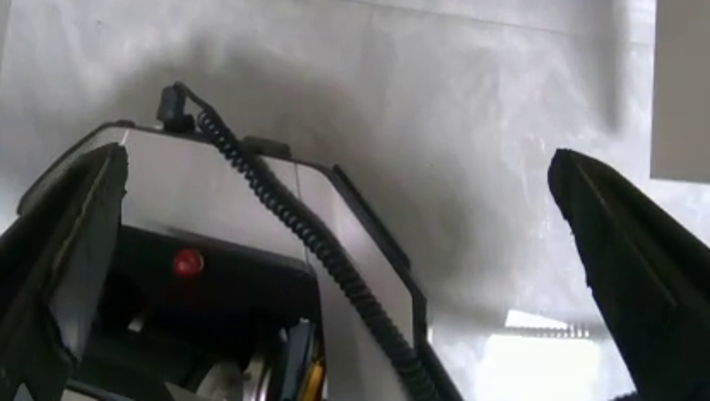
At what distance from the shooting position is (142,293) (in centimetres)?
55.2

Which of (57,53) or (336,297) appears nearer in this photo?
(336,297)

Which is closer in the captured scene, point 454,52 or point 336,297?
point 336,297

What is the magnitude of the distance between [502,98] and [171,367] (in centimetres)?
51.3

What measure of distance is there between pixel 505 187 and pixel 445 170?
0.258 feet

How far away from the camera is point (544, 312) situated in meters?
0.760

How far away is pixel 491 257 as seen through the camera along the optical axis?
0.760 meters

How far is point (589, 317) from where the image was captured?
751mm

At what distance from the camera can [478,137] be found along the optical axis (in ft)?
2.446

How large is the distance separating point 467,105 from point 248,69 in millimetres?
304

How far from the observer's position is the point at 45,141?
2.734 feet

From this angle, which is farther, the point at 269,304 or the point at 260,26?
the point at 260,26

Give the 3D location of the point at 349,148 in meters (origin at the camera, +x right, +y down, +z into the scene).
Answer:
(-0.009, -0.072, 0.767)

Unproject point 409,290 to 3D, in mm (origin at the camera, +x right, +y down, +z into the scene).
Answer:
(48, 82, 528)

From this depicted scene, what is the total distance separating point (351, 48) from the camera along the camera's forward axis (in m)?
0.755

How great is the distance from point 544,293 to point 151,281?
495 mm

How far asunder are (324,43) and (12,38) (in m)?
0.498

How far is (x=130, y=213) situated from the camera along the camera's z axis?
0.545 meters

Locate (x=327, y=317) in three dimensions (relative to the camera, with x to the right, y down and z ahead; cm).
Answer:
(-2.7, 10.9, 52.7)

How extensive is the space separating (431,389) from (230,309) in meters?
0.203

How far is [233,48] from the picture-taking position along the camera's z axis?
777 millimetres
